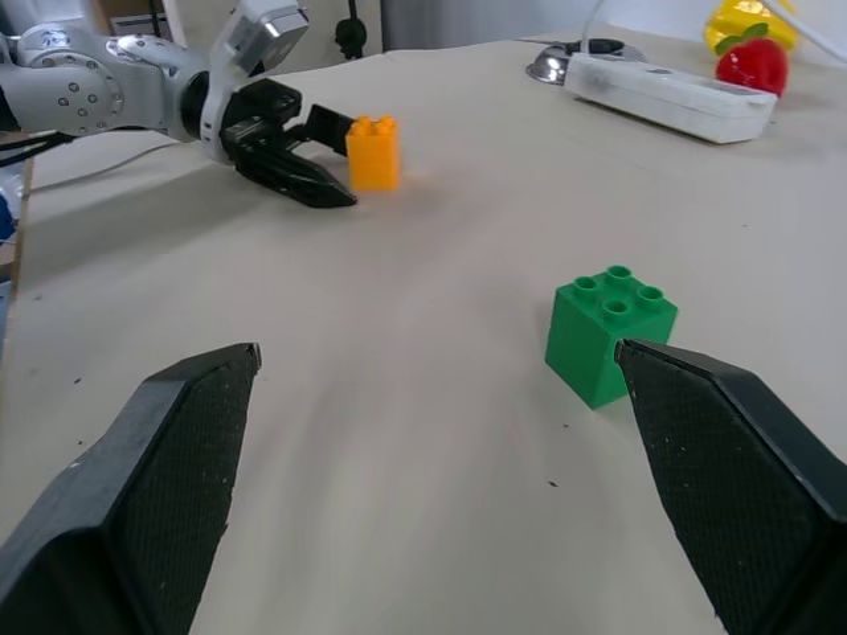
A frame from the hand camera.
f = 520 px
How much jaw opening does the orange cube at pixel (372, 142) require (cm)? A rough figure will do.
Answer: roughly 3 cm
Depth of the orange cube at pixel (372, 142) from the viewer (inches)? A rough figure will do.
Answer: roughly 14 in
